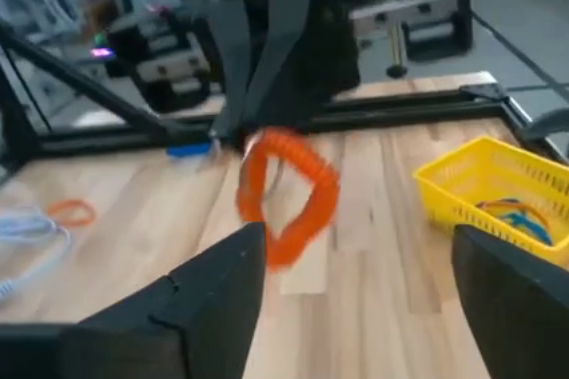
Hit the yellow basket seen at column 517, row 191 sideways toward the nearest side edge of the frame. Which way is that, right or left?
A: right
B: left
A

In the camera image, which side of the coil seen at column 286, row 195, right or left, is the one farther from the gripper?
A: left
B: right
A

